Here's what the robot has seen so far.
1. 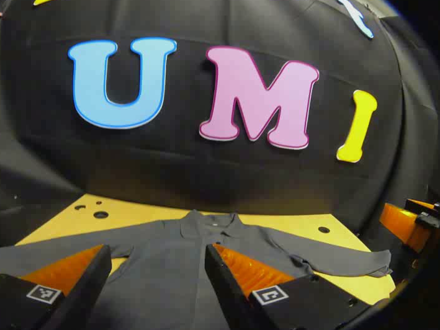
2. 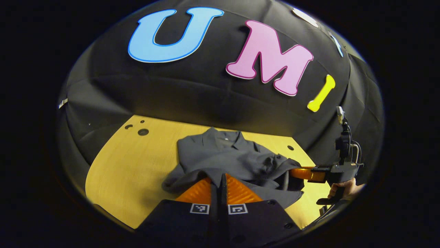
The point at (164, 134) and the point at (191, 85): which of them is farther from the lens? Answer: The more distant is the point at (164, 134).
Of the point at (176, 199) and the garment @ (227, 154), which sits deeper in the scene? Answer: The garment @ (227, 154), it's more distant.
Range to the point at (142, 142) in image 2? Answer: It's about 14.3 inches away.
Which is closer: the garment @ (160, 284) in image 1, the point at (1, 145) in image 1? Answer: The garment @ (160, 284) in image 1 is closer to the camera.
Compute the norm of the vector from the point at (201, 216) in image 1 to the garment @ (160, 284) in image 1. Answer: My estimate is 13.1 inches.
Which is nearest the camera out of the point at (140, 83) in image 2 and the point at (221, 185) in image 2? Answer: The point at (221, 185) in image 2 is nearer.
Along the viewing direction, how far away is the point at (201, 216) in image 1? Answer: Approximately 25.5 inches.
